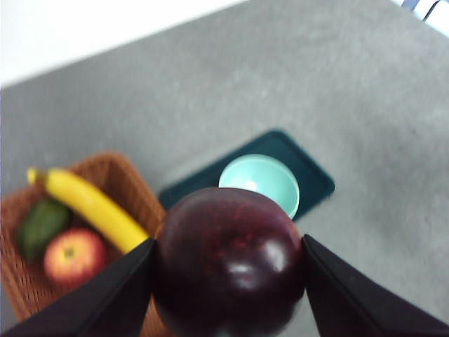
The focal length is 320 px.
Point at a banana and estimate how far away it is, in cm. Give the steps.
Pixel: (95, 206)
Endpoints: (79, 215), (99, 188)
Apparent span = √((99 - 79)² + (215 - 188)²) = 34 px
True span ≈ 4.5 cm
Depth = focal length × true span / apparent span = 320 × 4.5 / 34 = 42.4 cm
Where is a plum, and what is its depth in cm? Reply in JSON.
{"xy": [228, 263], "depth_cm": 10.0}
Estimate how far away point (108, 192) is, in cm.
49.4
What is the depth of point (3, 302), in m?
0.41
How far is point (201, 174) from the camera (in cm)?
52.8
